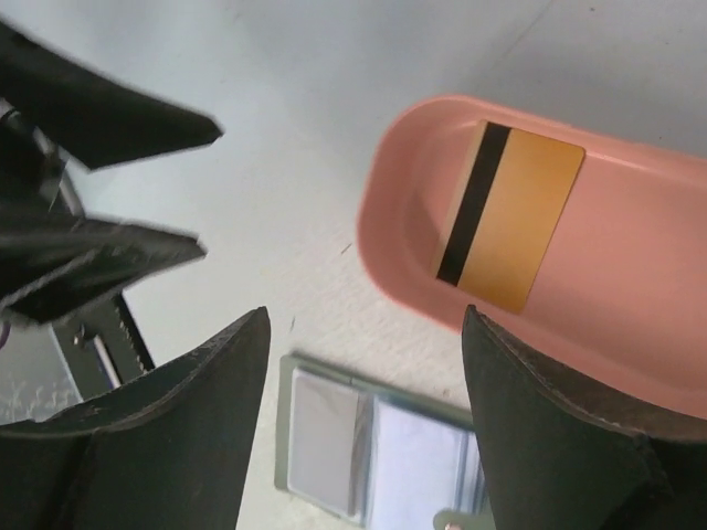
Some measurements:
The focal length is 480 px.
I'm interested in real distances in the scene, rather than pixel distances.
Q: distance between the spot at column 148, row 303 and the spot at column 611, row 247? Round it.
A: 14 inches
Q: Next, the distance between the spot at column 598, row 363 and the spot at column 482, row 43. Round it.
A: 7 inches
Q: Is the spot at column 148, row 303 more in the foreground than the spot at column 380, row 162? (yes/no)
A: No
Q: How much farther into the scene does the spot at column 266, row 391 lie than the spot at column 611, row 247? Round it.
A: 6 inches
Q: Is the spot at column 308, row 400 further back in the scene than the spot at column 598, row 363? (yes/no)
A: Yes
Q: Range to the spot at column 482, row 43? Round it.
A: 9 inches
